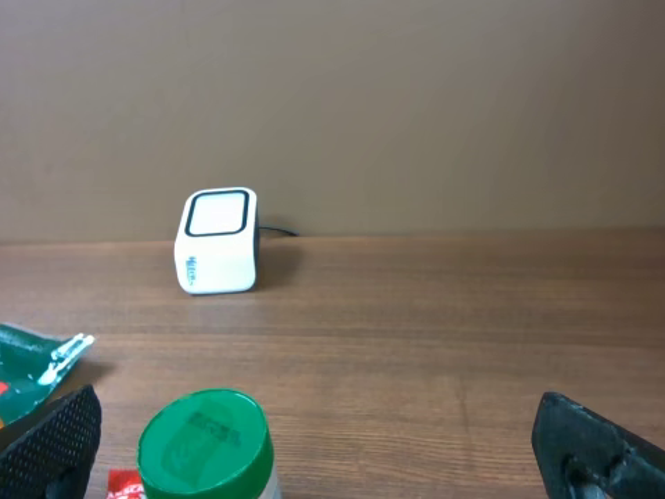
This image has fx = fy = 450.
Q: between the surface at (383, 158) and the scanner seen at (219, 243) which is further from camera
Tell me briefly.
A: The surface at (383, 158).
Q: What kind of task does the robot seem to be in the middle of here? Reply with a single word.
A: Scanning
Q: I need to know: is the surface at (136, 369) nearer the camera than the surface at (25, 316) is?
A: Yes.
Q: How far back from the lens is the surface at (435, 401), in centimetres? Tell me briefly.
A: 34.7 centimeters.
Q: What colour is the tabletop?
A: The tabletop is brown.
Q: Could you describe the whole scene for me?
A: A wooden table stands against a plain wall, with a small white boxy device and its cable towards the back. Nearer the camera are a container with a green lid, a bit of something red and white, and part of a shiny green packet at the left edge. Dark gripper fingers show at the lower left and lower right.
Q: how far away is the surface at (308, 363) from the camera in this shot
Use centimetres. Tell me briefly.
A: About 39.4 centimeters.
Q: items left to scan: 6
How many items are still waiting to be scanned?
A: There are 6 items left to scan.
